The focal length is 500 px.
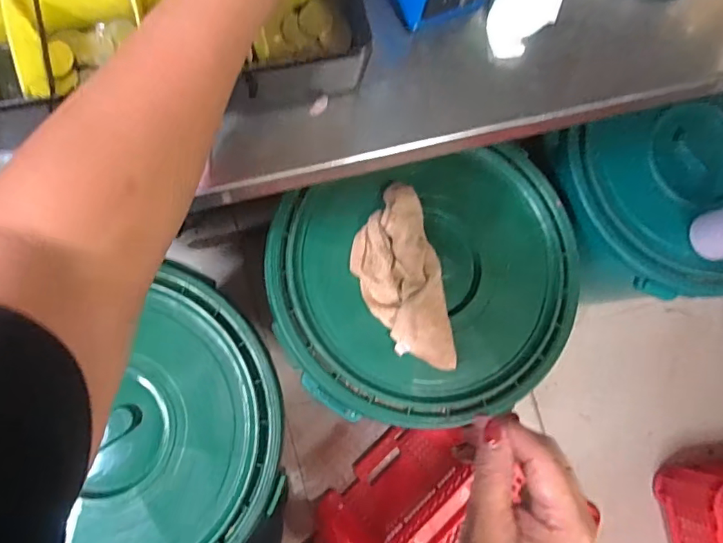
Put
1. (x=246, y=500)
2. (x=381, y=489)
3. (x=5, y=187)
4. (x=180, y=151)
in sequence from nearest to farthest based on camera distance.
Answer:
(x=5, y=187), (x=180, y=151), (x=246, y=500), (x=381, y=489)

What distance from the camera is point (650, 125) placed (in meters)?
0.796

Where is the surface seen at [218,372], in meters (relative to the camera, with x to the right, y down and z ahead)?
(-0.189, 0.134, 0.641)

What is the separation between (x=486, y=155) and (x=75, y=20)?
1.847 ft

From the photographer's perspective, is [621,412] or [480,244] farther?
[621,412]

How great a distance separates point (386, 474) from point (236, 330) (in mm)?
651

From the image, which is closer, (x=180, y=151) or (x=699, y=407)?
(x=180, y=151)

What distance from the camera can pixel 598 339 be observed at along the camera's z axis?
1231 mm

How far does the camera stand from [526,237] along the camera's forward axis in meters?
0.734

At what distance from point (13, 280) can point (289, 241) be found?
0.485 m

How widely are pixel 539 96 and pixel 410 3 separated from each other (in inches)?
5.30

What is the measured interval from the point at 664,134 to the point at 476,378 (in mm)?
492

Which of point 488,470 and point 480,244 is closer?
point 488,470

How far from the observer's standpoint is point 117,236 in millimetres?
225

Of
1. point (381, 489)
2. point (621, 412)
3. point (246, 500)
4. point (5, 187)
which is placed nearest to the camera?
point (5, 187)

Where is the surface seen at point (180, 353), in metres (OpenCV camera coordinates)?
(-0.238, 0.108, 0.640)

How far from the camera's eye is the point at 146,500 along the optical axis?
601 millimetres

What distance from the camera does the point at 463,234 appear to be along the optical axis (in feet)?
2.424

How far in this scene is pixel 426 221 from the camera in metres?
0.738

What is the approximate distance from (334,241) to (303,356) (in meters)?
0.165

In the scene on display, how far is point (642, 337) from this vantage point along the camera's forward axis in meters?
1.269

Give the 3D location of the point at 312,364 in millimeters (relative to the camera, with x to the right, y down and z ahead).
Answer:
(-66, 124, 655)

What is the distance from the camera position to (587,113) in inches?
16.72
